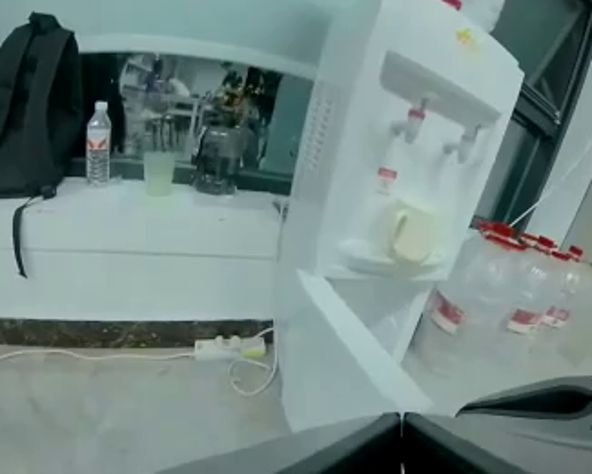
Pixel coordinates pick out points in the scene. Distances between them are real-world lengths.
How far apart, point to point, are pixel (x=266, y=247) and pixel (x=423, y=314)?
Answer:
Roughly 55.3 centimeters
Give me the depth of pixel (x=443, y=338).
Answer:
Roughly 73.0 centimeters
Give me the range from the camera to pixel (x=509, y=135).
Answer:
Roughly 129.0 centimeters
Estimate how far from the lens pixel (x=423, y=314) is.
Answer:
Roughly 82.4 centimeters
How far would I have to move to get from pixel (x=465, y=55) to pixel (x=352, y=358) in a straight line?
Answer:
Roughly 45.6 centimeters
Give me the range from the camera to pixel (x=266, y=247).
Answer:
Roughly 71.7 centimeters
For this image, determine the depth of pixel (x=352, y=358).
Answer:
Roughly 28.8 centimeters
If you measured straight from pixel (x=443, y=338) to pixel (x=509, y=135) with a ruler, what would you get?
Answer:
Roughly 136.9 centimeters
